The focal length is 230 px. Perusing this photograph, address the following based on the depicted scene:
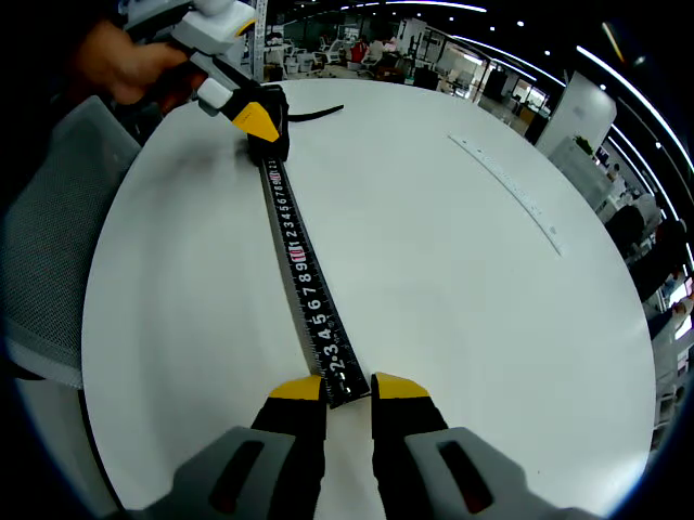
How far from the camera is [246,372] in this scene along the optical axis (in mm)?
118

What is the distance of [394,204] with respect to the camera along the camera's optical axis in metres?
0.217

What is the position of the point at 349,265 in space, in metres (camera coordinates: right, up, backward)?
(-0.002, 0.001, -0.170)

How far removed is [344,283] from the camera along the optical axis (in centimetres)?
16.2

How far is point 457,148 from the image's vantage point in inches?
13.18

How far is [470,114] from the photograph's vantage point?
55.7 centimetres

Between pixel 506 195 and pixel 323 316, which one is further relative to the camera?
pixel 506 195

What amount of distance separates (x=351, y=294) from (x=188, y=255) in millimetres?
138

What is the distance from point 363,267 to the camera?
17.2 centimetres

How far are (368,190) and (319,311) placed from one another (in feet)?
0.472

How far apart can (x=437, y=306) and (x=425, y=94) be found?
76.4 cm

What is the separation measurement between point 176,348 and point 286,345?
0.267ft

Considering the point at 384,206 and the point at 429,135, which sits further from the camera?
the point at 429,135

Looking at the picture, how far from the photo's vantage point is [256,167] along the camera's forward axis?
223 mm

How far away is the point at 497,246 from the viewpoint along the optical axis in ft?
0.697

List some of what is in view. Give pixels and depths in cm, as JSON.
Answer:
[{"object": "blade", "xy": [301, 271], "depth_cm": 14.7}]

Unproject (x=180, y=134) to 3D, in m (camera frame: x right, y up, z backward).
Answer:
(-0.311, 0.241, -0.273)

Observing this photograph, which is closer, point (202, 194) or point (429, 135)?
point (202, 194)
